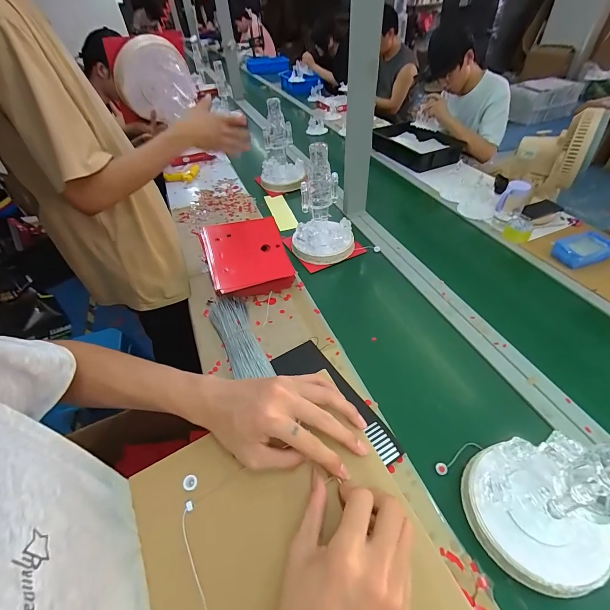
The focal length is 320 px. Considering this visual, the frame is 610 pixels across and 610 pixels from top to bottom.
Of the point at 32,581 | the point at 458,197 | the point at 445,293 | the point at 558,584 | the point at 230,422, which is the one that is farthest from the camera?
the point at 458,197

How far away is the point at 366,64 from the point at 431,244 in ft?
2.46

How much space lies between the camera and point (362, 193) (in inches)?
47.48

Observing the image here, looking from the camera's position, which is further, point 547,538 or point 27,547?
point 547,538

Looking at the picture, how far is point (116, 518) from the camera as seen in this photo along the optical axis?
0.26 m

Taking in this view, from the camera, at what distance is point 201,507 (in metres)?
0.29

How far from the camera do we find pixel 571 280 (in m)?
0.97

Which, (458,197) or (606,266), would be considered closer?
(606,266)

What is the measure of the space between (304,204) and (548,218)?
86.5 cm

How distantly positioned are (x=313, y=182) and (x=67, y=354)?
0.80m

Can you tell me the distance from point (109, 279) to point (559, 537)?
3.621 ft

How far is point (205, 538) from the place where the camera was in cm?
28.5

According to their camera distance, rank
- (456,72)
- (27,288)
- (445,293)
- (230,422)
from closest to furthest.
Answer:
(230,422) → (445,293) → (456,72) → (27,288)

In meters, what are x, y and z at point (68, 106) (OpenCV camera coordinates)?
(-0.421, -0.354, 0.577)

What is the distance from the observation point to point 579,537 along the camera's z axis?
0.50 m

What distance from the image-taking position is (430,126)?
1.53m

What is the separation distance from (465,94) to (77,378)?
1.86 meters

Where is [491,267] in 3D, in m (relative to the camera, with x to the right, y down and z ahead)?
(0.702, -0.143, 1.218)

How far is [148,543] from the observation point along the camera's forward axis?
0.918 feet

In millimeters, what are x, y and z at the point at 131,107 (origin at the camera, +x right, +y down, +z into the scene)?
(-541, -615, 1007)

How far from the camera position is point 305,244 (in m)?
1.05

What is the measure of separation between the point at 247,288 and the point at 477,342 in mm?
622
